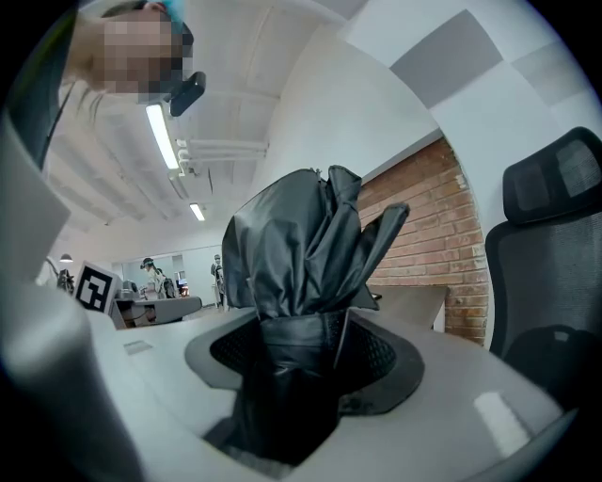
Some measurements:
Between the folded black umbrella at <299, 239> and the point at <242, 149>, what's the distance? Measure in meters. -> ~2.291 m.
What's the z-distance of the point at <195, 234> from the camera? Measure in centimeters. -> ~377.0 cm.
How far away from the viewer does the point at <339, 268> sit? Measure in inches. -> ~3.5 in.
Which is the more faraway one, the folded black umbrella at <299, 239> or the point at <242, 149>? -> The point at <242, 149>.
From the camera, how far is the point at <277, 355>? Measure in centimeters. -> ~8.2 cm.
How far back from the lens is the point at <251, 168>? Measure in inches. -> ~103.6 in.
